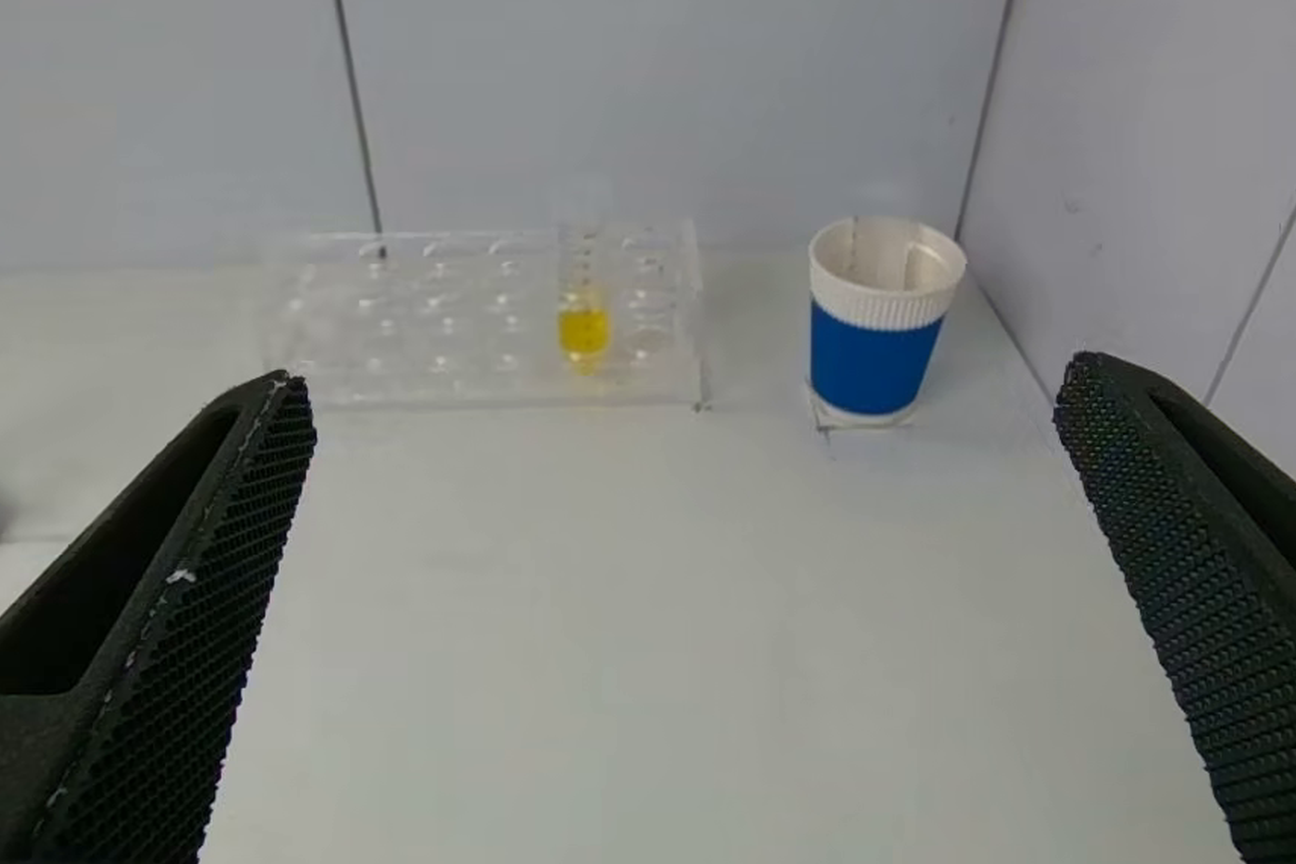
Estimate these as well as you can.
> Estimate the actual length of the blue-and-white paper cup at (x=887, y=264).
About 4.2 inches
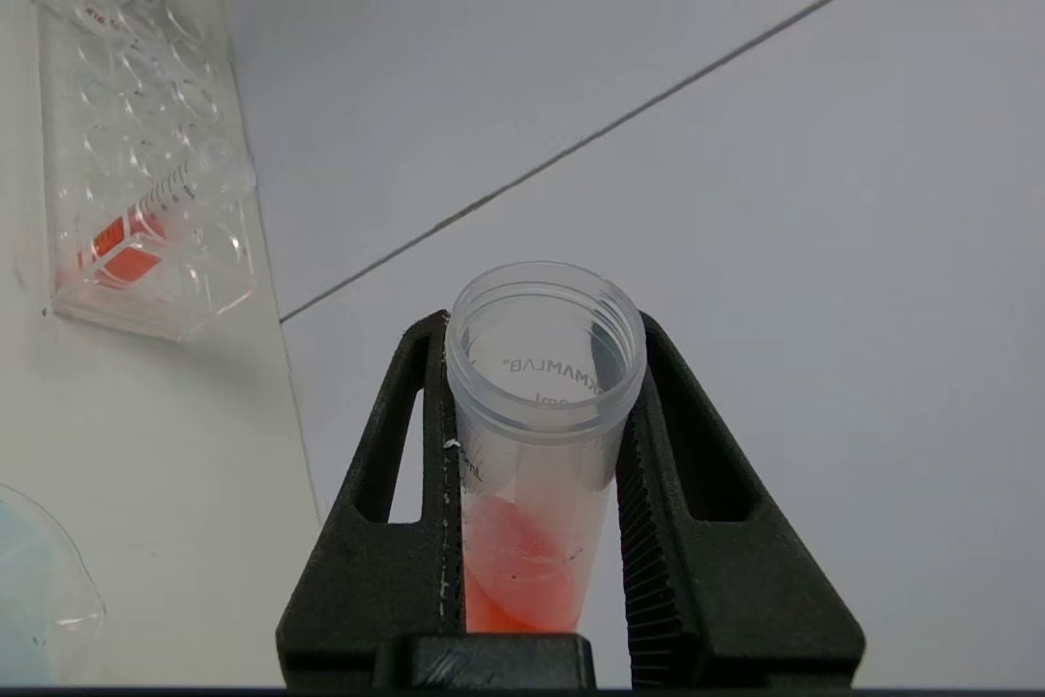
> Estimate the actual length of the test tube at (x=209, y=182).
About 4.0 inches
